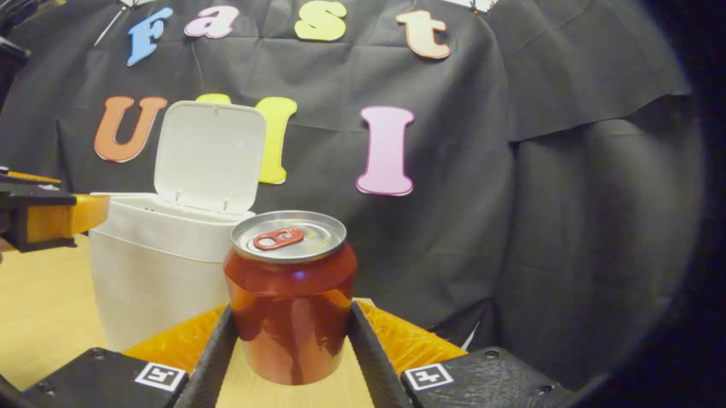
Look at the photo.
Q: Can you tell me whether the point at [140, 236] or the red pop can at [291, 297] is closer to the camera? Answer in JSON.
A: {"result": "red pop can at [291, 297]"}
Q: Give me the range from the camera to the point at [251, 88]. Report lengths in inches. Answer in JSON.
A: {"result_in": 29.8}
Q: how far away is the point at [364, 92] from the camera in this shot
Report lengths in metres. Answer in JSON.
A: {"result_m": 0.803}
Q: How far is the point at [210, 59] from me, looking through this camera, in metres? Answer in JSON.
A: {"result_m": 0.737}
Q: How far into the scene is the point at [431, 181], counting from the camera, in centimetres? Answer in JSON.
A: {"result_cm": 81.0}
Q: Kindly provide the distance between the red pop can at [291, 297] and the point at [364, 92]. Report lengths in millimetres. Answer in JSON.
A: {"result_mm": 830}
